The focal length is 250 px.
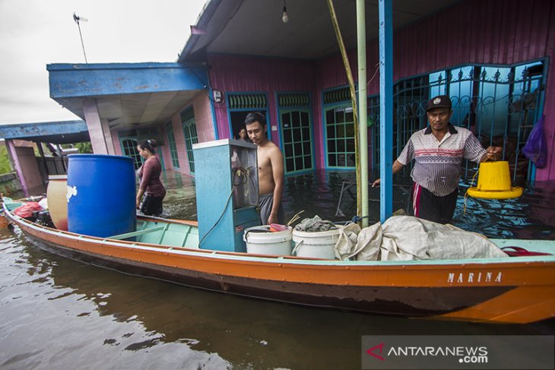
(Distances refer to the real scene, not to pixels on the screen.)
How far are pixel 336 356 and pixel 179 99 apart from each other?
27.4ft

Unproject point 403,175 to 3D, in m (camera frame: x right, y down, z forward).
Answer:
(3.35, -0.24, 6.65)

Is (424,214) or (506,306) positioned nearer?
(506,306)

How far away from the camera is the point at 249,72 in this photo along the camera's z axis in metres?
7.25

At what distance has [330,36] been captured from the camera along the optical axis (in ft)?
20.9

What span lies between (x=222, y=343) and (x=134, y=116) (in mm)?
11161

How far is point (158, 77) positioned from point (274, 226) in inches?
230

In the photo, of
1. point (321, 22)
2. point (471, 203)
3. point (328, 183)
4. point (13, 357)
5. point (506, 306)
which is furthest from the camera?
point (328, 183)

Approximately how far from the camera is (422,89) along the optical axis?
6266 millimetres

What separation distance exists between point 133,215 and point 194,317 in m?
1.97

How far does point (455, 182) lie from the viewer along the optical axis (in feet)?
8.07

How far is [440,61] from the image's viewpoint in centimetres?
557

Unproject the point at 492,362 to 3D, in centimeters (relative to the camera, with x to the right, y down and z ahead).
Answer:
(133, 110, 154)

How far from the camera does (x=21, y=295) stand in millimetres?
3141

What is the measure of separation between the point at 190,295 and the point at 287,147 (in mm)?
6122

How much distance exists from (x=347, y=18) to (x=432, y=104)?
435 centimetres

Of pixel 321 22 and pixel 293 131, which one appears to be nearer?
pixel 321 22

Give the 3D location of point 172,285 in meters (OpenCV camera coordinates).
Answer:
(-1.26, 1.20, 2.97)

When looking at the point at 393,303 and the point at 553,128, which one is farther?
the point at 553,128

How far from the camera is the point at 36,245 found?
4805 millimetres

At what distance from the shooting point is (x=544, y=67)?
4312mm

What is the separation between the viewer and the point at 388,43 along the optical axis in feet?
6.75

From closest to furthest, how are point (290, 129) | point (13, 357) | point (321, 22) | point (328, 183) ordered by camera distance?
point (13, 357)
point (321, 22)
point (328, 183)
point (290, 129)
